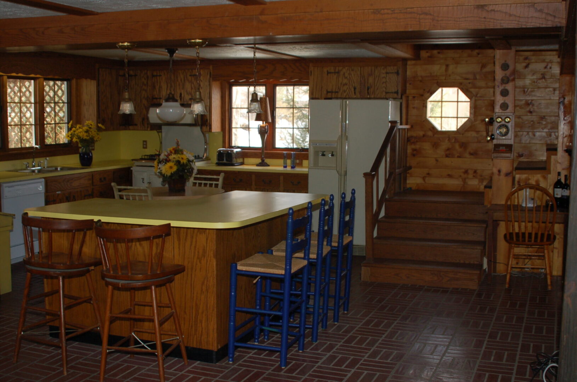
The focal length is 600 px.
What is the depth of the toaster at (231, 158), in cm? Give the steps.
Edge pixels: (216, 157), (242, 157)
Actual span ≈ 36.0 cm
Span in the image = 242 - 216 = 26 px
Depth = focal length * actual span / span in the image = 600 * 36.0 / 26 = 830.8 cm
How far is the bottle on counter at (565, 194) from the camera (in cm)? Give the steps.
Edge pixels: (567, 175), (564, 208)
Actual span ≈ 33.9 cm
Span in the image = sqrt((567 - 564)^2 + (208 - 175)^2) = 33 px
Depth = focal length * actual span / span in the image = 600 * 33.9 / 33 = 616.4 cm
